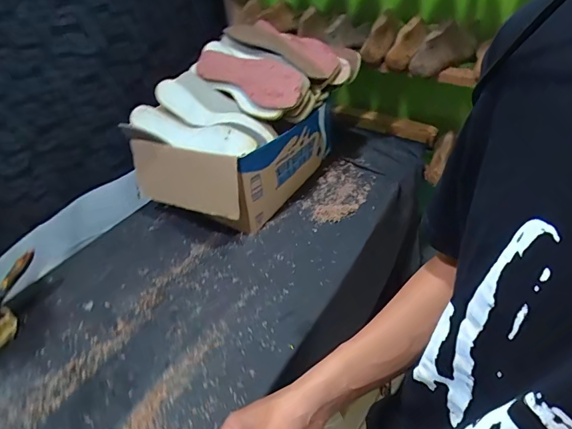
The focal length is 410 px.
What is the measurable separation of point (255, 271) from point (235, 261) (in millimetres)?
44

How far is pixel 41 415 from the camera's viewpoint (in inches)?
21.40

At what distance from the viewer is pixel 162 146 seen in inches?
28.15

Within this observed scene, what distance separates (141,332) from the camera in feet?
2.086

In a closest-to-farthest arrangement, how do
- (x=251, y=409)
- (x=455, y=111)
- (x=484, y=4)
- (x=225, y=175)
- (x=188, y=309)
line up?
(x=251, y=409), (x=188, y=309), (x=225, y=175), (x=484, y=4), (x=455, y=111)

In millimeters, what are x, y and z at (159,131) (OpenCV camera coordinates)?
(-215, -141, 696)

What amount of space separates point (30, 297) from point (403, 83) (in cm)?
114.9

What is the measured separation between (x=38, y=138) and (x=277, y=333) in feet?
2.045

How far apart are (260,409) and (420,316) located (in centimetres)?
19.3

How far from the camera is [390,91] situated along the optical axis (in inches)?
50.19

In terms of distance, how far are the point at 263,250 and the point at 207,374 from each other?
253 mm

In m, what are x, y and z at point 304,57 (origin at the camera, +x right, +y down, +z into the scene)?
(0.034, -0.298, 0.777)

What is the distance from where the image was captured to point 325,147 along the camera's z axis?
961mm

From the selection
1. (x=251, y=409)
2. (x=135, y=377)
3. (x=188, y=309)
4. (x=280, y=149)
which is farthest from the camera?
(x=280, y=149)

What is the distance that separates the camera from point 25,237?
2.794ft

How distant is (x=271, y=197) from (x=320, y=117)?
194 mm

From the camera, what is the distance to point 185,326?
63.2 centimetres

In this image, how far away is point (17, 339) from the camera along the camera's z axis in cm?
61.3

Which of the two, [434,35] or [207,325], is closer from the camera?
[207,325]

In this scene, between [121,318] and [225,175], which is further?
[225,175]

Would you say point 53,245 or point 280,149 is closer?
point 280,149

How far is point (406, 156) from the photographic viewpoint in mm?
975

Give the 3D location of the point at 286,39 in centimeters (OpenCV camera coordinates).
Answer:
(0.0, -35.7, 83.2)
